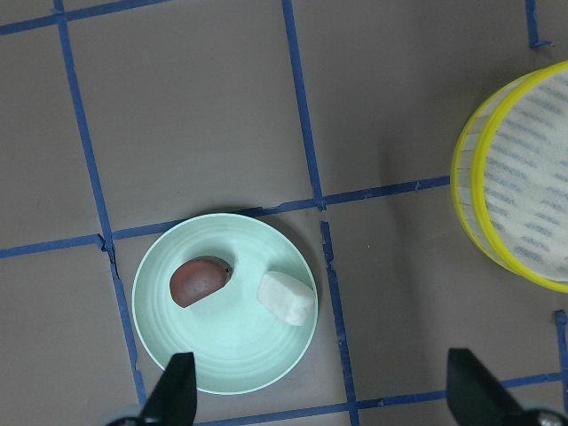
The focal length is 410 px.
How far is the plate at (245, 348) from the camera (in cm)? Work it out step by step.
Physical span ≈ 20.4 cm
Opposite edges: (143, 256), (306, 348)
Span in pixels = √((306 - 143)² + (348 - 256)²) = 187 px
Distance = focal length · physical span / span in pixels = 410 · 20.4 / 187 = 44.7 cm
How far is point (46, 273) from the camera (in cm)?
47.9
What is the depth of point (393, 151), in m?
0.449
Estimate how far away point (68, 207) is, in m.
0.470
